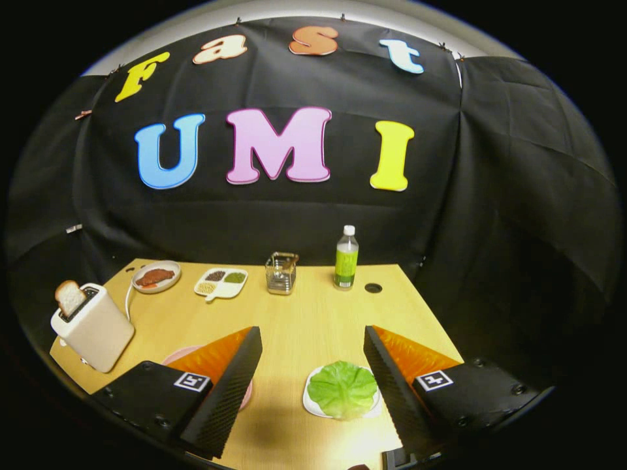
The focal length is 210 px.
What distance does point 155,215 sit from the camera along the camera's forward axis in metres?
0.718

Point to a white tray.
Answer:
[311,405]

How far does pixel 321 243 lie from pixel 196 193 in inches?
20.86

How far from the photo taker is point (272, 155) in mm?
680

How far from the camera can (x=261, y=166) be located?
0.691 metres

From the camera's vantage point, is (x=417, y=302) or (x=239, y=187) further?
(x=239, y=187)

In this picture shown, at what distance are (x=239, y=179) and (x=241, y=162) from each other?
0.230 feet

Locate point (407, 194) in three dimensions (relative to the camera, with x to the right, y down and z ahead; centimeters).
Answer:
(37.0, -18.9, 78.1)

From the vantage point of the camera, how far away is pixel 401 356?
0.090 meters

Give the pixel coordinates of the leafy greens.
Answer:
(342, 389)

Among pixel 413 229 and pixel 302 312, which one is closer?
pixel 302 312

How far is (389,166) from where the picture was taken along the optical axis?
729mm

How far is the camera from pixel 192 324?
455mm

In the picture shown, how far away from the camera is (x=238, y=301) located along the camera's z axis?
57.3cm

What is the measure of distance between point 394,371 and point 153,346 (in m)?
0.566

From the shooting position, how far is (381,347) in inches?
4.08

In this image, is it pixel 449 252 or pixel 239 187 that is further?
pixel 449 252

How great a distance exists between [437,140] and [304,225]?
69.2 centimetres

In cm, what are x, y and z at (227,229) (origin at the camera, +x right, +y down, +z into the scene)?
(-32.7, -2.7, 77.0)
